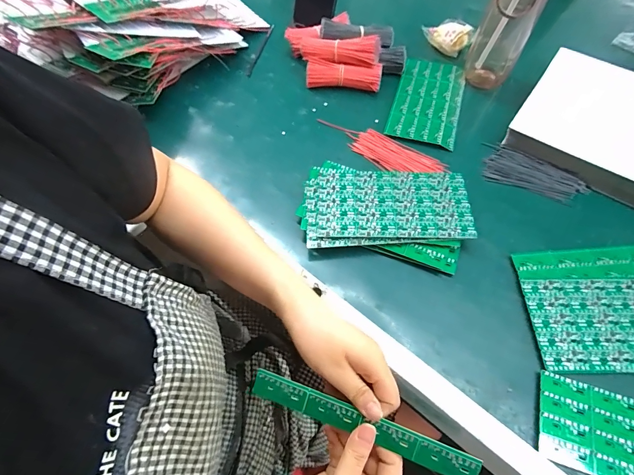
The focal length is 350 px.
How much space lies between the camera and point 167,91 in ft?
1.83

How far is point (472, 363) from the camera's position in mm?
358

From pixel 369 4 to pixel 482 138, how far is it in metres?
0.66

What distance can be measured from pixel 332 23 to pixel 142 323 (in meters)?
0.54

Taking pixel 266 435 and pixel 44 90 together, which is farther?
pixel 266 435

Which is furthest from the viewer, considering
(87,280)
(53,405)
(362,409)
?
(362,409)

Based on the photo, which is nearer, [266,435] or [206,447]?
[206,447]

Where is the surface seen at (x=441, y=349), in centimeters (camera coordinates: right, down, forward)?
(13.5, 12.1, 36.6)

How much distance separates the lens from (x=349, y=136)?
1.712 ft

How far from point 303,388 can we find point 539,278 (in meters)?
0.30

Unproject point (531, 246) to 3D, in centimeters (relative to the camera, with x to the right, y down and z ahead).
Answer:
(26.5, 1.2, 41.9)

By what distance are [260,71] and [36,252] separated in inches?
20.50

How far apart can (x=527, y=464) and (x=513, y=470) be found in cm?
1.3

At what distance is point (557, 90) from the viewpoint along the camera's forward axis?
24.38 inches

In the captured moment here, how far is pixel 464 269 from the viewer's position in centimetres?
41.2

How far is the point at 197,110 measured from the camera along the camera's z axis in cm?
55.3

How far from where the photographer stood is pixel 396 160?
1.619ft

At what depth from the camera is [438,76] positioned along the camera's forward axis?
581 mm

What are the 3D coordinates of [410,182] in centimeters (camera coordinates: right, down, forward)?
(12.2, -7.0, 44.7)

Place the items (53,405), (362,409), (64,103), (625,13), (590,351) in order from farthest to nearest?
1. (625,13)
2. (590,351)
3. (362,409)
4. (64,103)
5. (53,405)

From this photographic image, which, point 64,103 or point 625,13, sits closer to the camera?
point 64,103

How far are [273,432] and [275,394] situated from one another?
194 millimetres

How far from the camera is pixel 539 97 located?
639mm
